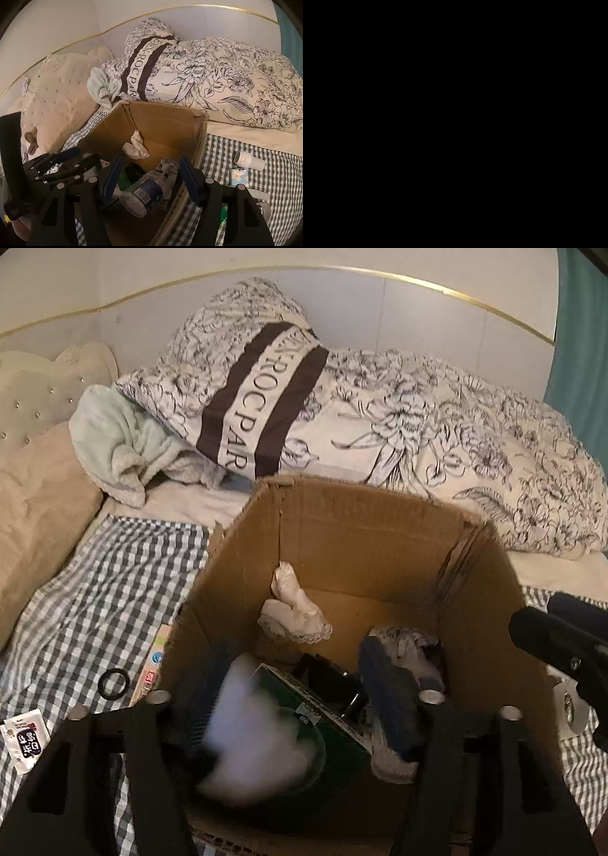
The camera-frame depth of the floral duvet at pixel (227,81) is 12 inches.
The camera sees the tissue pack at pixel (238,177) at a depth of 8 inches.
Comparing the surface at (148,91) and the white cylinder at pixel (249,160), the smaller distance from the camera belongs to the white cylinder at pixel (249,160).
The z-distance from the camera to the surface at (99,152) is 11 inches.
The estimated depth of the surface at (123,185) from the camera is 9 inches.
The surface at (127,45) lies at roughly 24 inches from the camera.
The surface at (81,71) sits 42 inches from the camera.
